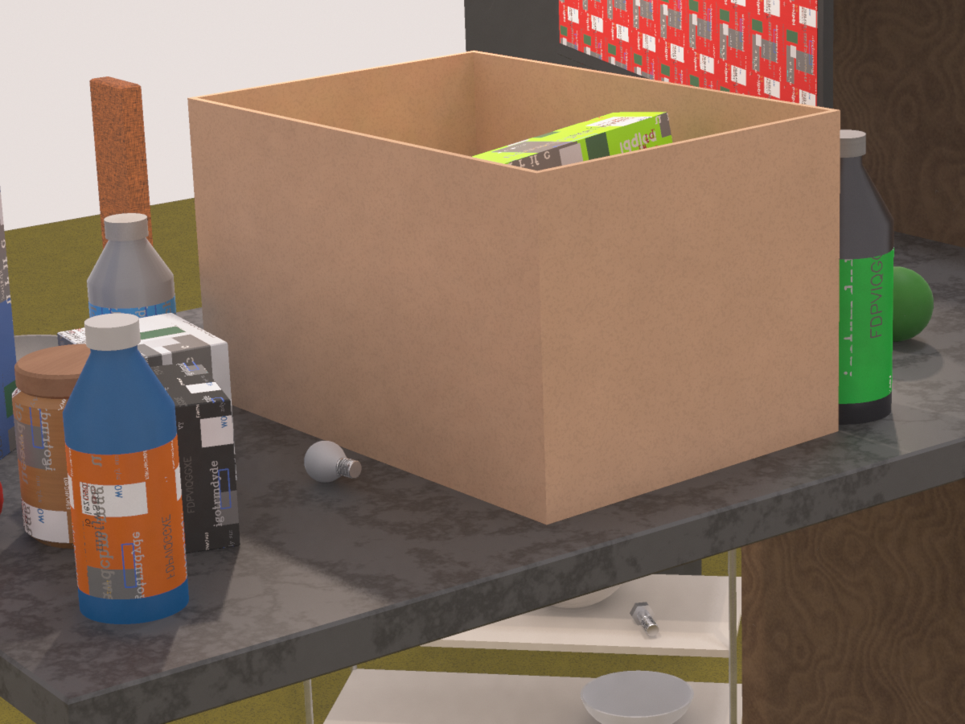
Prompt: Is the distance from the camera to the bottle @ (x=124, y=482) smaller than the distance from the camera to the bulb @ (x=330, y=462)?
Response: Yes

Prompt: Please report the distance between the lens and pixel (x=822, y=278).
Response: ~5.3 feet

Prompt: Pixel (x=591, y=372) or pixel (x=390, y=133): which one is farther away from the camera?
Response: Pixel (x=390, y=133)

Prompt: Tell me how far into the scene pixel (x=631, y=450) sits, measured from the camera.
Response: ~5.0 feet

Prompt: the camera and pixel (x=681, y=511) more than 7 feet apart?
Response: No

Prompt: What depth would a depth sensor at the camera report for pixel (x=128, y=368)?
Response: ~4.4 feet

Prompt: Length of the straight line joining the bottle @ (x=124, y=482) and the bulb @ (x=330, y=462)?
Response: ~0.8 feet

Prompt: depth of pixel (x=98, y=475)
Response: ~4.4 feet

